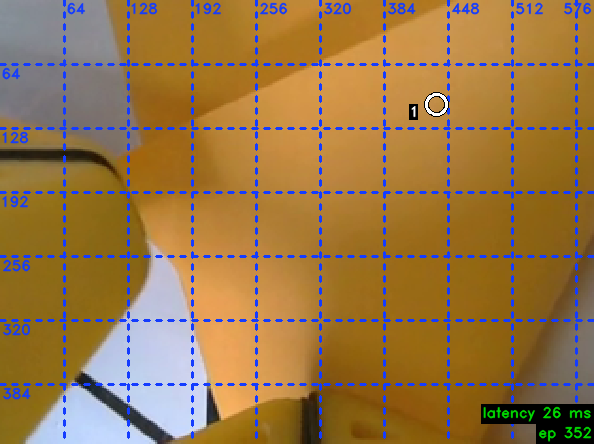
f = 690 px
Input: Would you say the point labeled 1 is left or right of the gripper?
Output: right
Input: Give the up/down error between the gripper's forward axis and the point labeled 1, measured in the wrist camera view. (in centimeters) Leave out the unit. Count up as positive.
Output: 4.7
